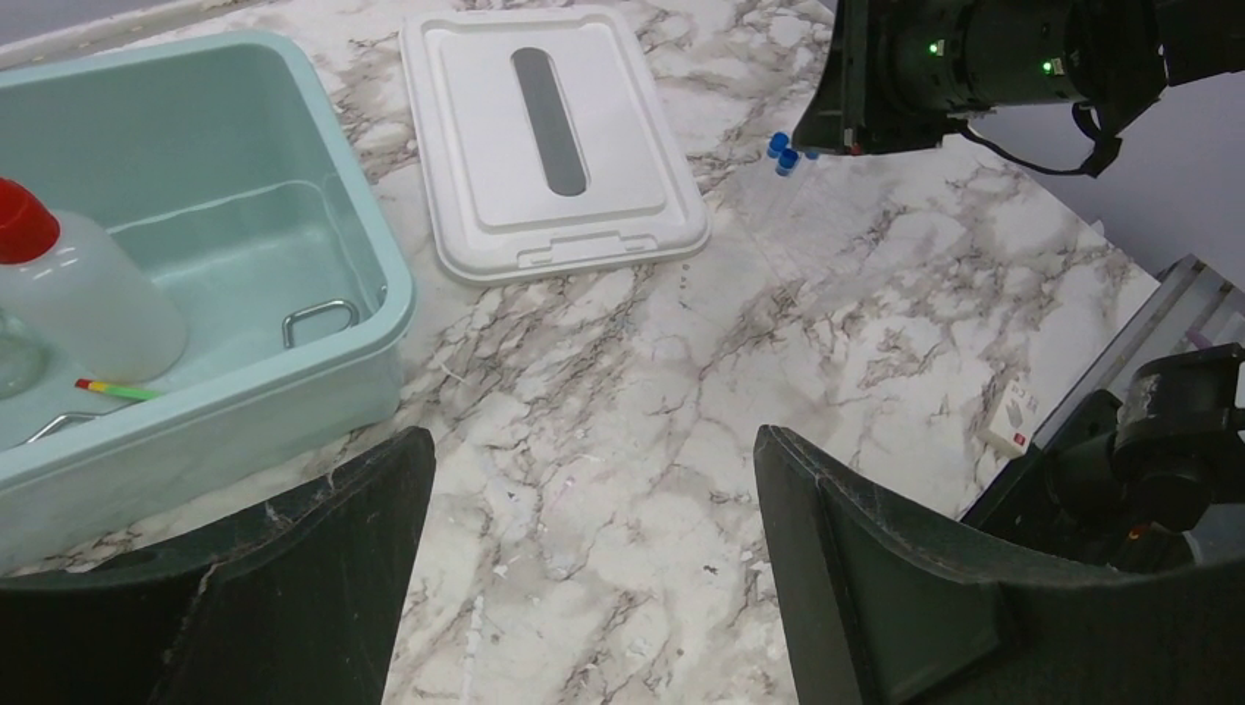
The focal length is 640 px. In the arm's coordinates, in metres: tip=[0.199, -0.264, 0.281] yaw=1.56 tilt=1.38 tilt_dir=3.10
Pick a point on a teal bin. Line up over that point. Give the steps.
Teal bin: pixel (175, 138)
Going straight down, the gripper lands at: (538, 603)
Gap right in the picture ≈ -0.232 m
Gap up in the picture ≈ 0.236 m
Picture right, in the arm's axes = (cos(yaw), sin(yaw)) = (cos(1.56), sin(1.56)) = (0.011, 1.000)
Picture up, in the arm's axes = (-sin(yaw), cos(yaw)) = (-1.000, 0.011)
Move = gap right × picture right + gap up × picture up = -0.232 × (0.011, 1.000) + 0.236 × (-1.000, 0.011) = (-0.239, -0.229) m
Target = tip + move = (0.199, -0.264) + (-0.239, -0.229) = (-0.040, -0.493) m
Length of the move = √((-0.239)² + (-0.229)²) = 0.331 m
Already lined up (within 0.02 m)? 0.331 ≥ 0.02, so no
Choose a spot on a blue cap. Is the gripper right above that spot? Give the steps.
Blue cap: pixel (780, 140)
Going straight down, the gripper lands at: (538, 603)
Gap right in the picture ≈ 0.151 m
Gap up in the picture ≈ 0.308 m
Picture right, in the arm's axes = (cos(yaw), sin(yaw)) = (cos(1.56), sin(1.56)) = (0.011, 1.000)
Picture up, in the arm's axes = (-sin(yaw), cos(yaw)) = (-1.000, 0.011)
Move = gap right × picture right + gap up × picture up = 0.151 × (0.011, 1.000) + 0.308 × (-1.000, 0.011) = (-0.306, 0.154) m
Target = tip + move = (0.199, -0.264) + (-0.306, 0.154) = (-0.107, -0.110) m
Length of the move = √((-0.306)² + 0.154²) = 0.343 m
Lined up (within 0.02 m)? 0.343 ≥ 0.02, so no
